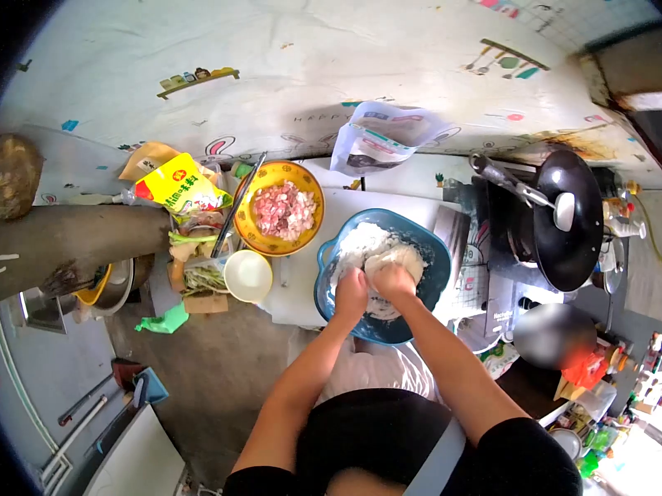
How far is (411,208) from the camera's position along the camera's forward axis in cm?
55.7

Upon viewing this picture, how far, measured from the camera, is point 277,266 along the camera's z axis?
0.574m

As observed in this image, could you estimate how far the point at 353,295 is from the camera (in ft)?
1.490

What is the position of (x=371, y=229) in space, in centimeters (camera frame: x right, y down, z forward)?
(8.9, -4.1, 56.0)

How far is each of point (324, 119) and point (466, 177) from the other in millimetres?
411

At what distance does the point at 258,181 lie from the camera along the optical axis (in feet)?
1.659

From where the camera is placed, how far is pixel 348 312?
0.428m

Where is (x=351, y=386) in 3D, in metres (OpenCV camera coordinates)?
(0.030, 0.227, 0.374)

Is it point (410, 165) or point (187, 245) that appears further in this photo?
point (410, 165)

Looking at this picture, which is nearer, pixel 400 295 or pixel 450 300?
pixel 400 295

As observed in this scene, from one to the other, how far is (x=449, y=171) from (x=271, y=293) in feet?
1.722

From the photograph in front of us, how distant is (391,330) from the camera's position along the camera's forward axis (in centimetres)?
53.7

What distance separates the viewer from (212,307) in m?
1.016

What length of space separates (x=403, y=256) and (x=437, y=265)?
0.077 meters

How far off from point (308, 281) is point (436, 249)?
0.970 feet

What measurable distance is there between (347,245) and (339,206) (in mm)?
88

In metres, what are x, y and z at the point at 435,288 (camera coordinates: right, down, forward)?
(0.224, 0.086, 0.512)

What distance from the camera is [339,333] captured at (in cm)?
40.6

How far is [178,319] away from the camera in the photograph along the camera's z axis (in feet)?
3.556

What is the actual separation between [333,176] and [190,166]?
0.315m
